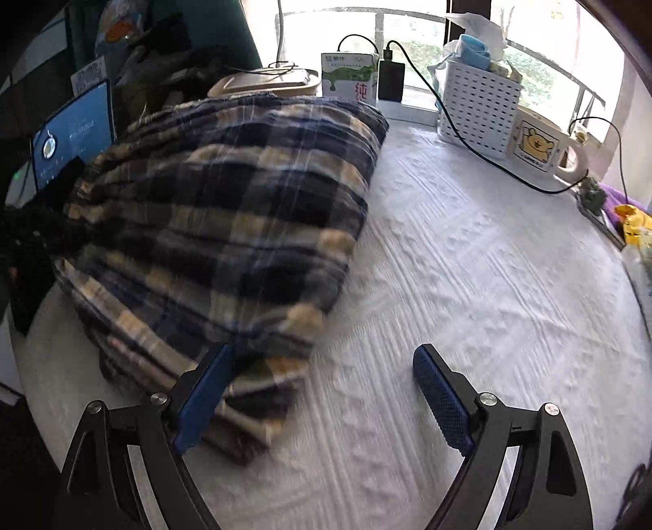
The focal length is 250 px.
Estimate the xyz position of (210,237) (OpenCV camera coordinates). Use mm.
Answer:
(-60, -21, 120)

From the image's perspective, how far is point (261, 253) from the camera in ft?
0.378

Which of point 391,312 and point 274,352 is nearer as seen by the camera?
point 274,352

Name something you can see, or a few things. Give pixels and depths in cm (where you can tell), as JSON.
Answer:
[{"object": "white perforated basket", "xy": [481, 106], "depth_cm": 19.7}, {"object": "bear mug", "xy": [538, 146]}, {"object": "black cable", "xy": [483, 157]}]

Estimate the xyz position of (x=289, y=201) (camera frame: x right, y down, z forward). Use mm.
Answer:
(-17, -38, 120)

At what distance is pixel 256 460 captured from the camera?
0.089m

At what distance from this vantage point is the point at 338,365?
11.5 centimetres

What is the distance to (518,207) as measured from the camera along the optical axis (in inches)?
7.13

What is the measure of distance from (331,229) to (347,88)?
23.2 cm

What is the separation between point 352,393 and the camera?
0.350ft

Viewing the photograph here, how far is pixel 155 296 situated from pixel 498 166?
1.149 feet

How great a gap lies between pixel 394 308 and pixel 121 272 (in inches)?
6.72

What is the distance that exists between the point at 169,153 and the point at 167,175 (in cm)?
2.6

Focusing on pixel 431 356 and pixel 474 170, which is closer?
pixel 431 356

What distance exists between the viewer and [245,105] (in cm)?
14.1

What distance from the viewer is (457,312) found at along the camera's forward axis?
0.415 feet

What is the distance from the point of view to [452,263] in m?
0.147
